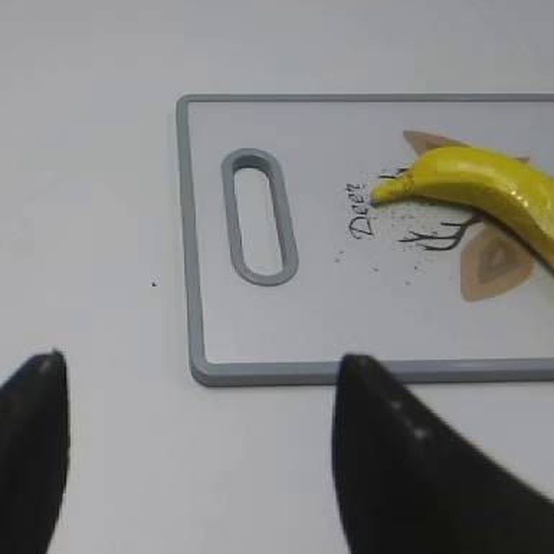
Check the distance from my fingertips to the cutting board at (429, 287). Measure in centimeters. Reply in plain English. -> About 32.2 cm from the cutting board at (429, 287).
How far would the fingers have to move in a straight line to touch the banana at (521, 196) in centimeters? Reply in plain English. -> It's 36.1 cm.
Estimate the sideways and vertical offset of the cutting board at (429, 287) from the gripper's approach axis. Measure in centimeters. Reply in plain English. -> Shift 13.6 cm right and 10.8 cm down.
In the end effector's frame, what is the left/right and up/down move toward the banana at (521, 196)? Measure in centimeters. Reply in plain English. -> It's 19.3 cm right and 6.2 cm down.
